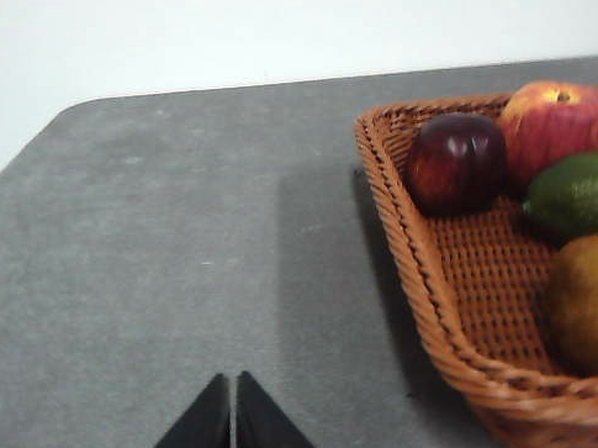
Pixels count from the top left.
Q1. How far left or right, up or down, and forward or back must the fingertips move to reach the red apple? Round it.
A1. 19 cm right, 3 cm up, 24 cm forward

Q2. What lateral and vertical jog brings the TCP onto the line toward the dark purple fruit at [456, 162]? Round it.
A2. 14 cm right, 0 cm up

Q3. Which would be closer to the fingertips, the golden-brown fruit or the green fruit at [581, 193]?
A3. the golden-brown fruit

